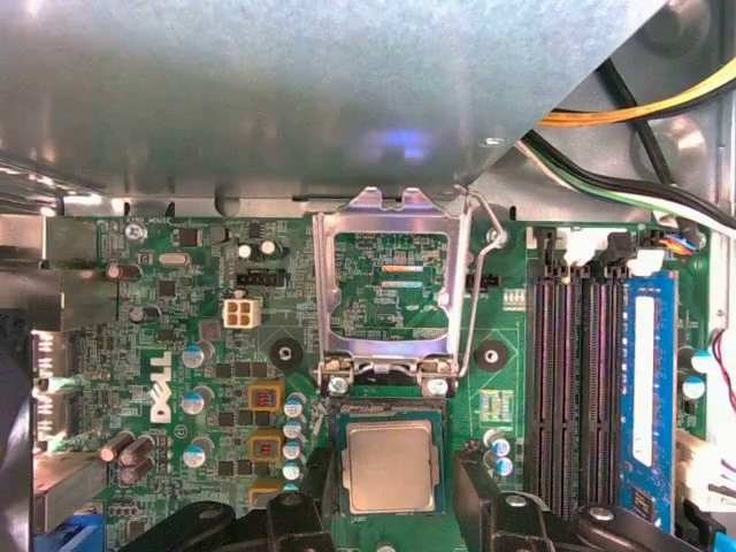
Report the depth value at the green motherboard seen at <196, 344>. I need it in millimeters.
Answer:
165 mm
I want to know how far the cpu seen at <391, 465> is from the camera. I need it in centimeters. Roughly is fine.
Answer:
16 cm
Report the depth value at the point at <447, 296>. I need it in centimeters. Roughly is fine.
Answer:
15 cm
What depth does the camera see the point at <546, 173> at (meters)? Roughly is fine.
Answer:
0.16 m
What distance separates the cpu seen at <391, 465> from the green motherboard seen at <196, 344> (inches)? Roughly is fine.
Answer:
3 in
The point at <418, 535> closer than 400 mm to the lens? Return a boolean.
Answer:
True
